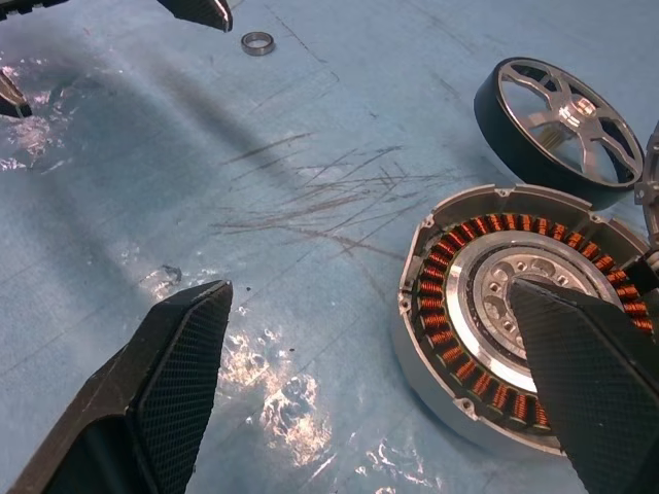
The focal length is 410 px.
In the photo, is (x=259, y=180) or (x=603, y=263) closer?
(x=603, y=263)

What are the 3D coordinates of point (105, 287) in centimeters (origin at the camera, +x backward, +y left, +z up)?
(-16.3, 8.8, -1.6)

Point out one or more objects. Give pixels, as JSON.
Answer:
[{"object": "small metal ring", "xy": [258, 43]}]

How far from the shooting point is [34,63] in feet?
0.770

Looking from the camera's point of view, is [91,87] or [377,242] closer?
[377,242]

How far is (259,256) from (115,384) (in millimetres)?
112

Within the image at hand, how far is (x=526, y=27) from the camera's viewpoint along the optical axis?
0.884 feet

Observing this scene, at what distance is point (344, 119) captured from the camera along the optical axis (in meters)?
0.217

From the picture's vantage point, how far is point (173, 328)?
0.242 ft

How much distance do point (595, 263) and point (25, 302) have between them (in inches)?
8.59

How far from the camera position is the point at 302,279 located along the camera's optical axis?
0.553ft

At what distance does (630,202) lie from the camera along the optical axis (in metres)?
0.197

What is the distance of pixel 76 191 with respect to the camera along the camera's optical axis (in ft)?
0.614

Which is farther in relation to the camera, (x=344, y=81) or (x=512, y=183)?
(x=344, y=81)

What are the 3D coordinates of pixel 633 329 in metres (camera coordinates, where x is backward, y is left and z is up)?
(-0.069, -0.053, -0.014)

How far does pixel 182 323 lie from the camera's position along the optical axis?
0.075 m

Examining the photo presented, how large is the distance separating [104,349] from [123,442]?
0.107 m

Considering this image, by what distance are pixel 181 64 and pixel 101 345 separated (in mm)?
169
